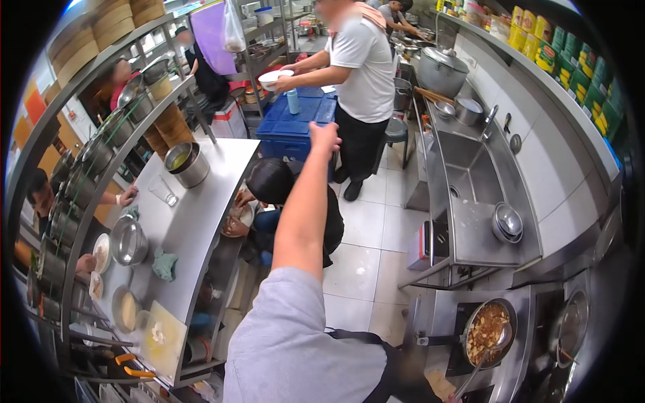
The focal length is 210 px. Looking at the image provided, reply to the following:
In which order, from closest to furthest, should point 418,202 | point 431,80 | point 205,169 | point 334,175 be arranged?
point 205,169 → point 431,80 → point 418,202 → point 334,175

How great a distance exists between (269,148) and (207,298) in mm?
1242

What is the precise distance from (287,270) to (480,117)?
4.695 ft

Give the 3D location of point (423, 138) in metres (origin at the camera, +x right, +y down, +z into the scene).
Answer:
(0.764, -0.460, 1.374)

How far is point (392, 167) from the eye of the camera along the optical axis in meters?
2.060

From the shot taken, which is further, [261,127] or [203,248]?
[261,127]

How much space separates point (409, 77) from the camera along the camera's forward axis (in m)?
1.776

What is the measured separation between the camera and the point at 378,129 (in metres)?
1.156

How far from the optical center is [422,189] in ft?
4.364

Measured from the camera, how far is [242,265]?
118.4 centimetres

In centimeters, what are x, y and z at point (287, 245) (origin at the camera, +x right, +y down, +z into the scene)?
(-5.5, 7.4, 32.8)

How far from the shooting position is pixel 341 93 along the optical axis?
41.09 inches

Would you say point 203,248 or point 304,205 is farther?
point 203,248

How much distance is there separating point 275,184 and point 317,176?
0.313 m

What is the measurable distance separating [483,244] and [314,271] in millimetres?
726

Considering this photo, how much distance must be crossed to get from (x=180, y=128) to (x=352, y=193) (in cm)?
138.3

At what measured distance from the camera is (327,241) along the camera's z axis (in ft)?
3.547

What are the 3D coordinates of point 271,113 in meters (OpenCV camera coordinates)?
(-0.429, -0.731, 1.614)

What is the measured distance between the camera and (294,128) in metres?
1.539

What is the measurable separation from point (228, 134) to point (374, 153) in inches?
49.79

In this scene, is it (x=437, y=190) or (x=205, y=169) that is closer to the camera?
(x=205, y=169)

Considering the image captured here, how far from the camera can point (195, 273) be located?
24.83 inches

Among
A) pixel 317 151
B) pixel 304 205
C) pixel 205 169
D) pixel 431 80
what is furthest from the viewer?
pixel 431 80
